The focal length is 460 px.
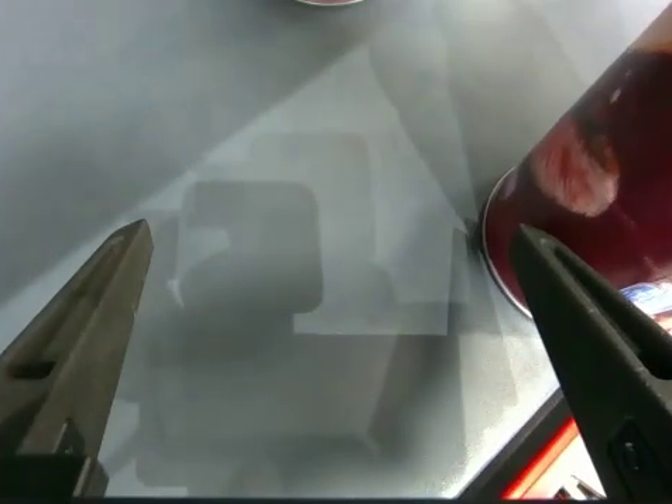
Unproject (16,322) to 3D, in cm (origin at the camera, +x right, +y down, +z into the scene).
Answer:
(-10.7, 2.4, 14.6)

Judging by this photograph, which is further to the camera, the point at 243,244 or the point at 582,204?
the point at 243,244

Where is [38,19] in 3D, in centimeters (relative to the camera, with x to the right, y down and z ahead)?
(-12.7, -10.0, 18.9)

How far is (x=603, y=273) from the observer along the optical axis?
120 millimetres

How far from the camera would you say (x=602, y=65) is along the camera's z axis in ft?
0.624

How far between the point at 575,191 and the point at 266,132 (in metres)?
0.106

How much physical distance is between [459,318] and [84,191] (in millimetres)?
139

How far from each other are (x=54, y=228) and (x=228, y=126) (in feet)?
0.240

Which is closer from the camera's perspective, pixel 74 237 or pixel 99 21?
pixel 74 237

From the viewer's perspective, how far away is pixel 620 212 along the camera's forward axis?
10.7 centimetres

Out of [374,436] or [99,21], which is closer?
[374,436]

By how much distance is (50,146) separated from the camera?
0.554 feet

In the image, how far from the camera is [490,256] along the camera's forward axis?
15.9cm

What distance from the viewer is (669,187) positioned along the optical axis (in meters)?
0.093

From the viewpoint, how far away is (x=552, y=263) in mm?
110

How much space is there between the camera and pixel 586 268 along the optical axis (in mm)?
108

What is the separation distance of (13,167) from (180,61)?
76 mm

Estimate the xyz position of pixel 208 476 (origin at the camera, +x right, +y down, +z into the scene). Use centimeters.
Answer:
(-3.8, 6.6, 13.3)

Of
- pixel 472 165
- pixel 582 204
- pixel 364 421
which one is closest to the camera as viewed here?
pixel 582 204

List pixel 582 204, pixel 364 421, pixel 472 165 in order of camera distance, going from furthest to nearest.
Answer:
pixel 472 165 → pixel 364 421 → pixel 582 204

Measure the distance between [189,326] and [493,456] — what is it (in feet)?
0.331

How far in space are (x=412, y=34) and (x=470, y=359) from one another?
0.131 m

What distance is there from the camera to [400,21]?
0.641 feet
